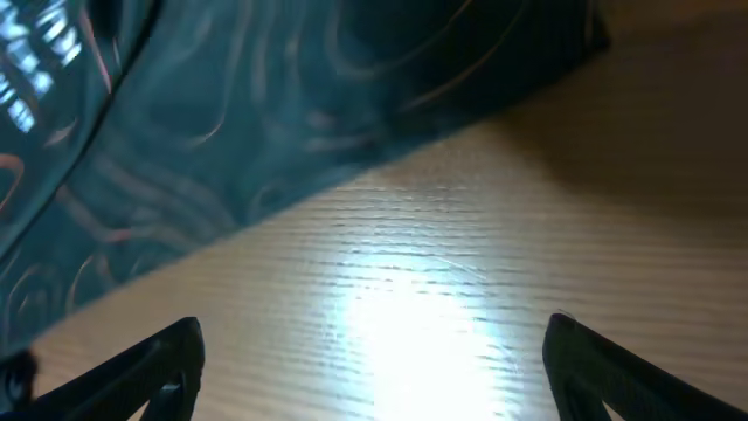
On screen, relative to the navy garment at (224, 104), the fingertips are lower.
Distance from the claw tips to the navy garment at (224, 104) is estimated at 12.7 cm.
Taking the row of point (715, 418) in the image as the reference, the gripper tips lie above it.
